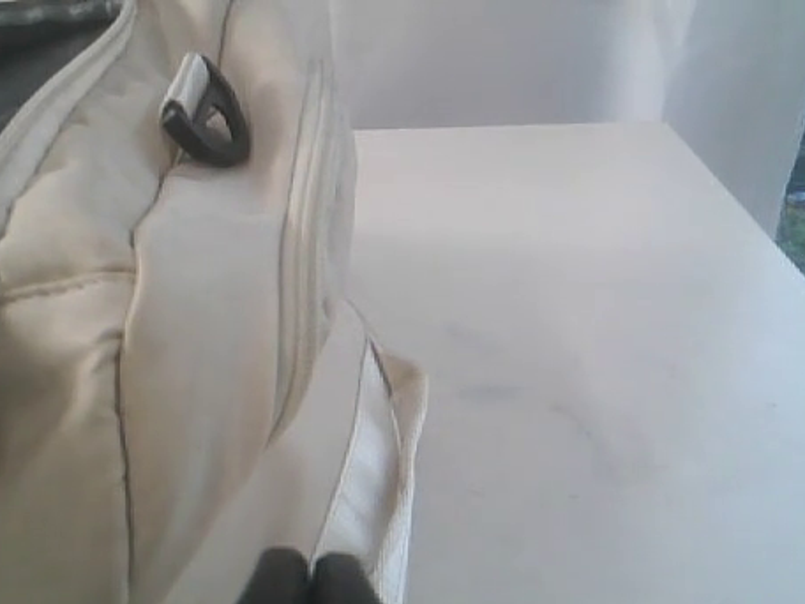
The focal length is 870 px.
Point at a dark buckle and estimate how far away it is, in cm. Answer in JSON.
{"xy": [209, 106], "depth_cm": 27.1}
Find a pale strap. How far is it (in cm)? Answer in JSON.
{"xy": [375, 479], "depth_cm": 34.2}
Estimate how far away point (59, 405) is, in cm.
18.1
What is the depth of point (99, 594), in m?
0.176
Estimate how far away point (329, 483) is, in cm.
32.3
